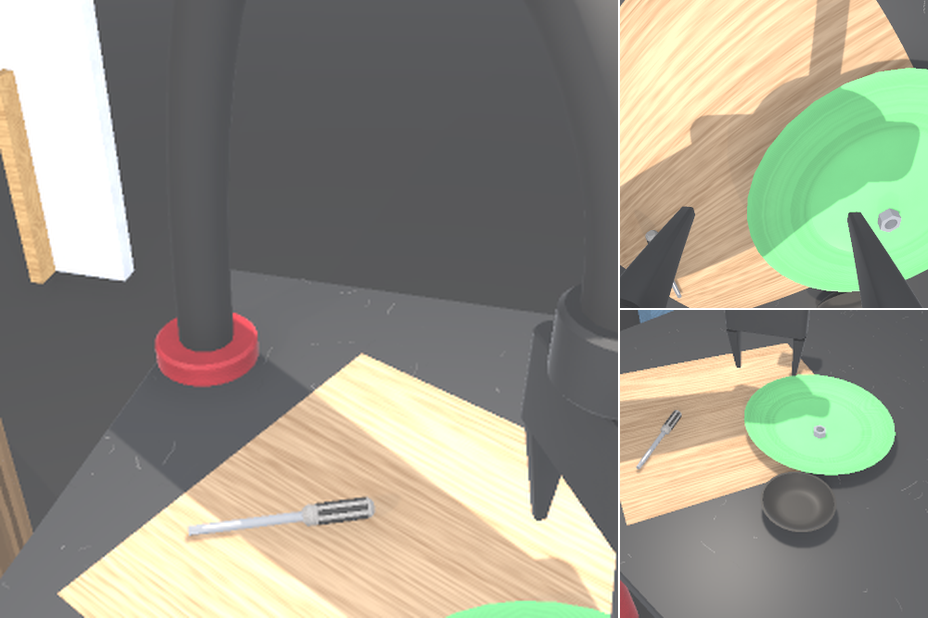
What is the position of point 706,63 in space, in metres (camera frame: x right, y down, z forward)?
(-0.045, -0.059, 0.152)

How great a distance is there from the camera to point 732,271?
25.8 centimetres

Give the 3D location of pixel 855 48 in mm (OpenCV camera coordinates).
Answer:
(51, -68, 144)

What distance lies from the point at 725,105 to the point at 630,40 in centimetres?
8.5

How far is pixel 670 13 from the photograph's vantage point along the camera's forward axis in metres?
0.135

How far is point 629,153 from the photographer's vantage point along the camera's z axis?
0.186 metres

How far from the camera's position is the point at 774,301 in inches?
11.56

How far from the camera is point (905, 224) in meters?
0.214

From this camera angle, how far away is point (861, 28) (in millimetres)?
138

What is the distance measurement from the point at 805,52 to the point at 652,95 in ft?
0.361

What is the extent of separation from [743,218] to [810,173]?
0.253 ft

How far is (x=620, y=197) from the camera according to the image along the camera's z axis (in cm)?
21.0

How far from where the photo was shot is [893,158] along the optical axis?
0.178 m

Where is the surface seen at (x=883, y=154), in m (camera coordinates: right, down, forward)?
(0.083, 0.000, 0.177)

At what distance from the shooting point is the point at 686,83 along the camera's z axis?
0.520ft
